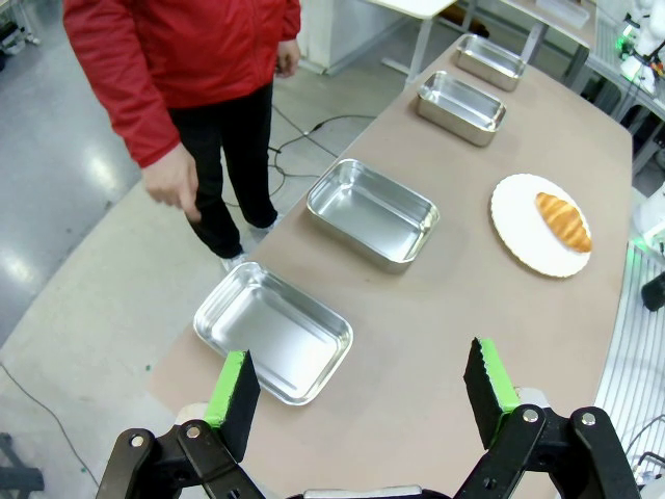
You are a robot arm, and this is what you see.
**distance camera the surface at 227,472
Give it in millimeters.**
76 mm

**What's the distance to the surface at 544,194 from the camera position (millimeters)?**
638 mm

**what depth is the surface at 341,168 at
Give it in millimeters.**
596 mm

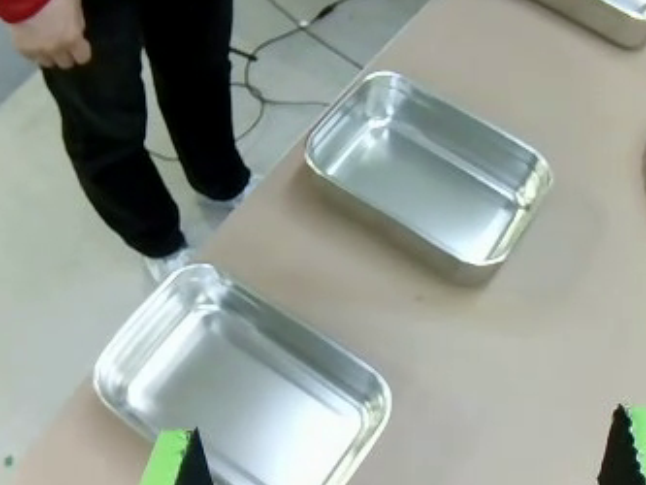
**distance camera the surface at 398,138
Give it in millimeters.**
627 mm

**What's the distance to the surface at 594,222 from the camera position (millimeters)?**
594 mm

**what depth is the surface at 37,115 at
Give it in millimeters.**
1744 mm

